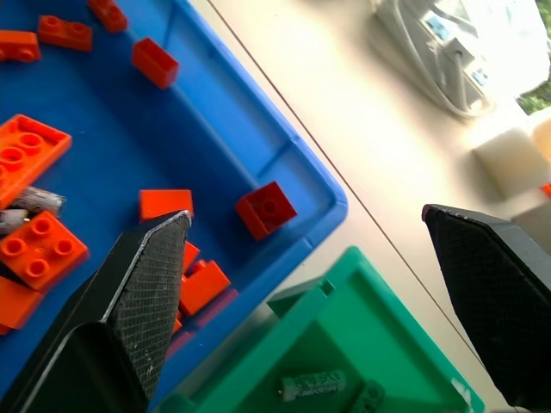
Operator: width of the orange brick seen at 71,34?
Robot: Close to 1.7 centimeters.
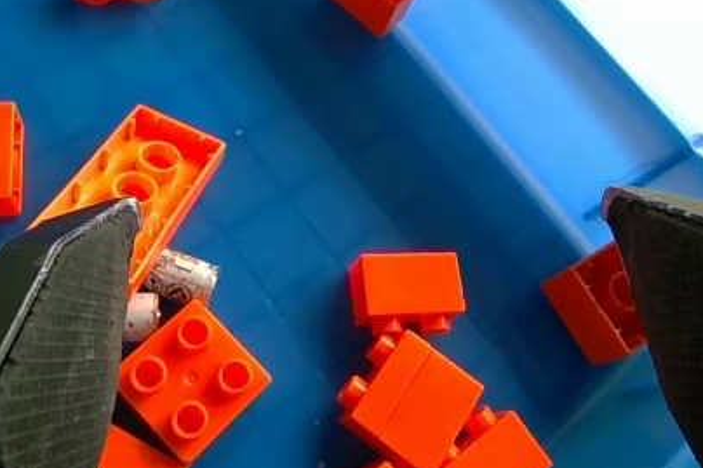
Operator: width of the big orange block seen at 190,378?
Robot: Close to 2.8 centimeters.
